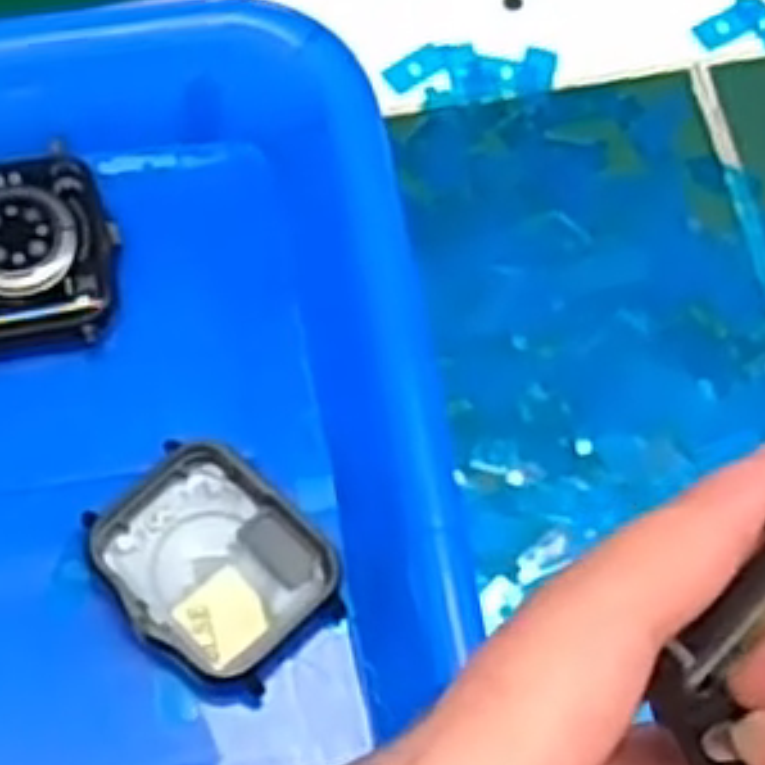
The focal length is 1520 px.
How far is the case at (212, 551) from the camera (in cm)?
29.9
